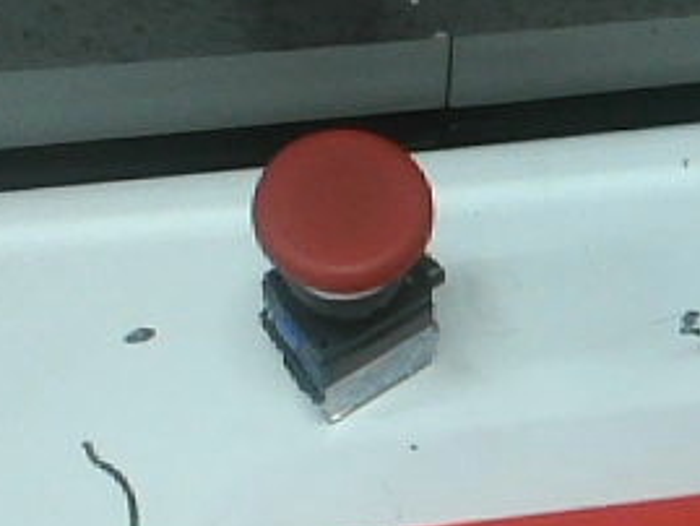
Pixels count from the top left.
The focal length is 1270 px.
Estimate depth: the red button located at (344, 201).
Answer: I'd estimate 266 mm.
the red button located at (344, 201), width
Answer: Around 37 mm across.
